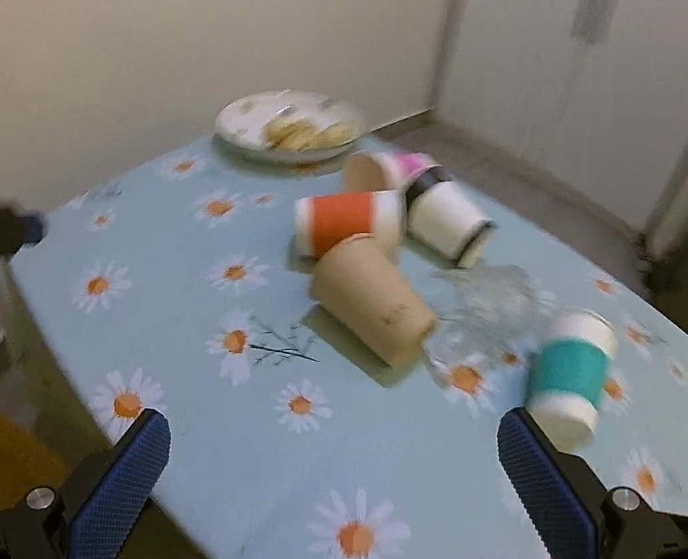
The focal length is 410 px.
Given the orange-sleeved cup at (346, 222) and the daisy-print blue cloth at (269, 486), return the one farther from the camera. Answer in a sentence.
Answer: Of the orange-sleeved cup at (346, 222) and the daisy-print blue cloth at (269, 486), the one with the larger depth is the orange-sleeved cup.
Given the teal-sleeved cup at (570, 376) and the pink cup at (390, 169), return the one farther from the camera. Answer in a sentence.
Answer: Of the teal-sleeved cup at (570, 376) and the pink cup at (390, 169), the one with the larger depth is the pink cup.
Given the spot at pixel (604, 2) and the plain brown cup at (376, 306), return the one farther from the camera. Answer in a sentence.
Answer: Of the spot at pixel (604, 2) and the plain brown cup at (376, 306), the one with the larger depth is the spot at pixel (604, 2).
